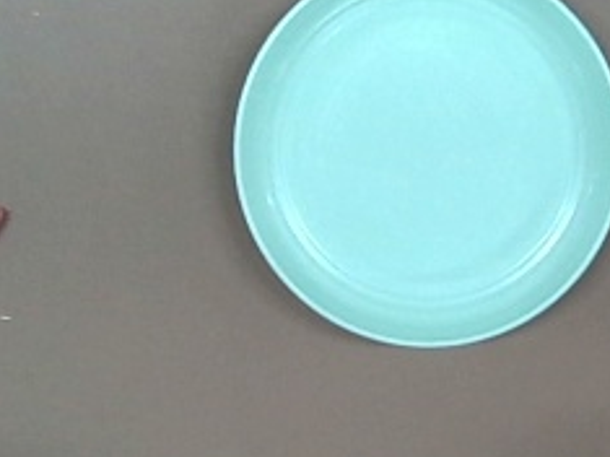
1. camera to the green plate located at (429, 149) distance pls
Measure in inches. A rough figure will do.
21
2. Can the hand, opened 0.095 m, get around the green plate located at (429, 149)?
no
